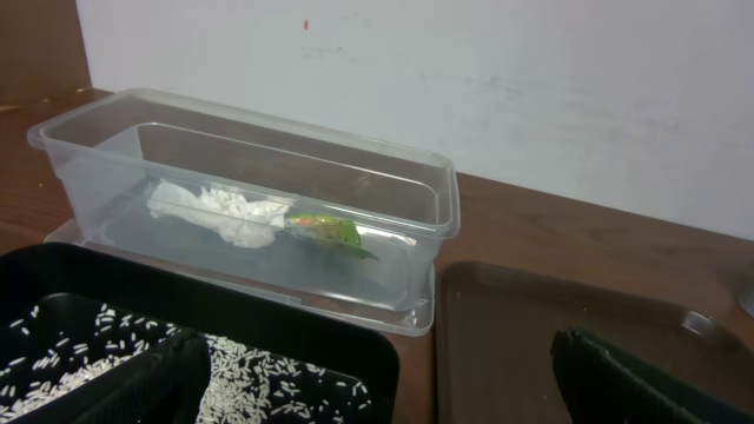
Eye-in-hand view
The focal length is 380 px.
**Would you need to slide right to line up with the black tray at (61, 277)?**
No

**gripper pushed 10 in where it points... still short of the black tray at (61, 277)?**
No

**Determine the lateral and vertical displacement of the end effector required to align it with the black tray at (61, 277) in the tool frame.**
Left 9.2 in, down 3.7 in

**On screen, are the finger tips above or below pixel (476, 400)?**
Above

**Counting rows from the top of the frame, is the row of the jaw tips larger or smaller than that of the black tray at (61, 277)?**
Larger

